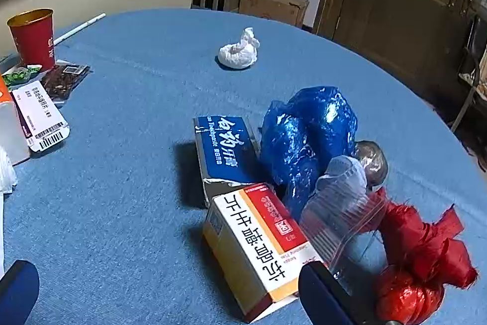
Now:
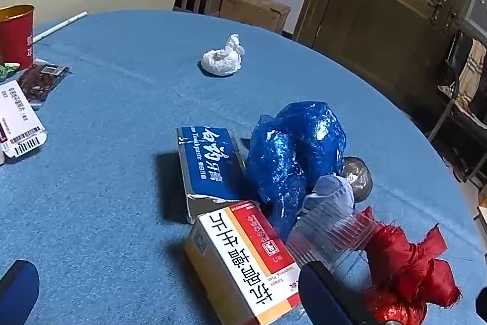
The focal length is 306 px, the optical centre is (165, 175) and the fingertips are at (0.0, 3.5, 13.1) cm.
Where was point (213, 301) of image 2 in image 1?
[229, 282]
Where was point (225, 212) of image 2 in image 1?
[239, 194]
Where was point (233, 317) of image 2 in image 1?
[248, 296]
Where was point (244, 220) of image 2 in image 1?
[258, 201]
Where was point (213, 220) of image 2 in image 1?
[227, 201]
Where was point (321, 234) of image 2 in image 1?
[335, 214]
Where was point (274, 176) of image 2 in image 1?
[286, 158]
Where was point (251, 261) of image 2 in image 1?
[265, 239]
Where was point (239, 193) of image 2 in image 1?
[254, 177]
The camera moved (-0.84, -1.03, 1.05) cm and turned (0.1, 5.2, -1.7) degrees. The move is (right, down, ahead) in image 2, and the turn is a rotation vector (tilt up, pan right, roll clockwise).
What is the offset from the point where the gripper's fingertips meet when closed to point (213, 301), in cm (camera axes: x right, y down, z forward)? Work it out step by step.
In image 1: (229, 282)
Lens distortion: too large to triangulate
Depth by eye ≈ 19.7 cm
Right of the camera ≈ 3.3 cm
Down from the camera ≈ 8.7 cm
Offset = (right, down, depth) - fingertips = (3.3, 8.7, 19.7) - (0.0, 3.5, 13.1) = (3.3, 5.2, 6.6) cm
Would closing now pinch that exact spot? no
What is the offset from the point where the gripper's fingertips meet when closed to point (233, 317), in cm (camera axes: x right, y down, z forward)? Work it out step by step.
In image 1: (248, 296)
Lens distortion: too large to triangulate
Depth by eye ≈ 17.5 cm
Right of the camera ≈ 4.3 cm
Down from the camera ≈ 8.9 cm
Offset = (right, down, depth) - fingertips = (4.3, 8.9, 17.5) - (0.0, 3.5, 13.1) = (4.3, 5.4, 4.4) cm
Would closing now pinch that exact spot? no
